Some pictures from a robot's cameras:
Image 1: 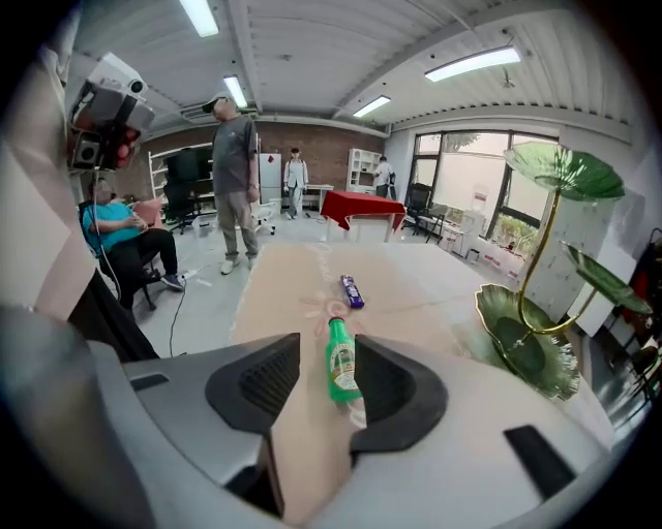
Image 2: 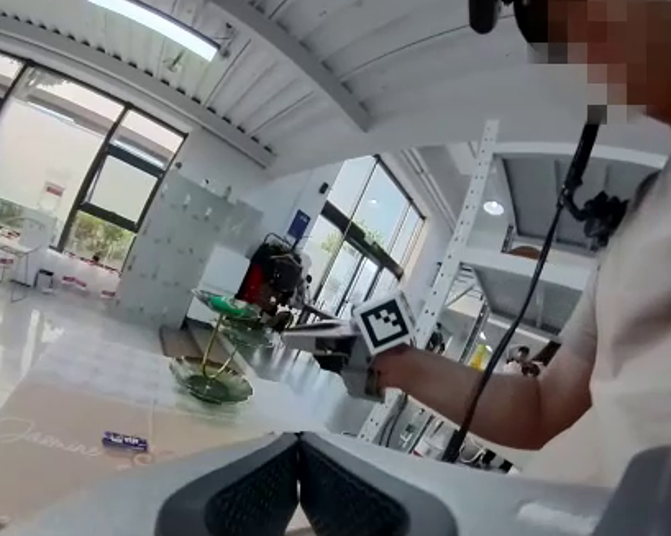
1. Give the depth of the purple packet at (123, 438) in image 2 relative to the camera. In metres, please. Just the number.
0.26
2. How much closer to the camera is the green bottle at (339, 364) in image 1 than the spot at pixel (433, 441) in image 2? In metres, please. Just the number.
0.62
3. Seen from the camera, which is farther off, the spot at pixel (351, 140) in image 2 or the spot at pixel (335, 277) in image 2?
spot at pixel (335, 277) in image 2
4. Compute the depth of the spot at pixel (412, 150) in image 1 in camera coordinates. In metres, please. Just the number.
3.65
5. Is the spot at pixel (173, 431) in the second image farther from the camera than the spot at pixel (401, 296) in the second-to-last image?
Yes
